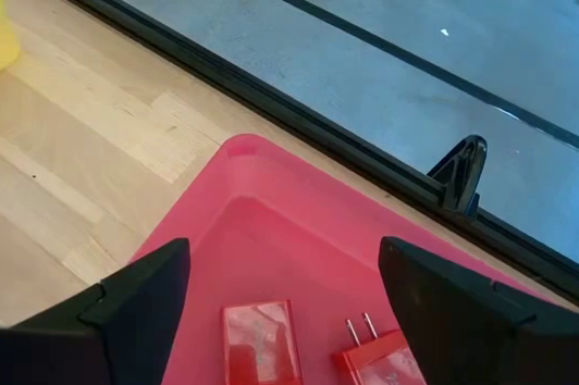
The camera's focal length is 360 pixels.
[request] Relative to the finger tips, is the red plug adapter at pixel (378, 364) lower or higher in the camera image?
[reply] Lower
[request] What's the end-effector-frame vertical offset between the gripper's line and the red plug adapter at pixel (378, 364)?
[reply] Down by 117 millimeters
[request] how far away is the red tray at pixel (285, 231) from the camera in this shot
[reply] 271 millimeters
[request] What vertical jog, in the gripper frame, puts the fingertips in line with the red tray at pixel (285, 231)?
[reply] Down by 66 millimeters
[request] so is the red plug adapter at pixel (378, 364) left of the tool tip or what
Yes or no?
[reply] No
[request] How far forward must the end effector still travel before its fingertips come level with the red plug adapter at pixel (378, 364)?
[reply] 69 millimeters
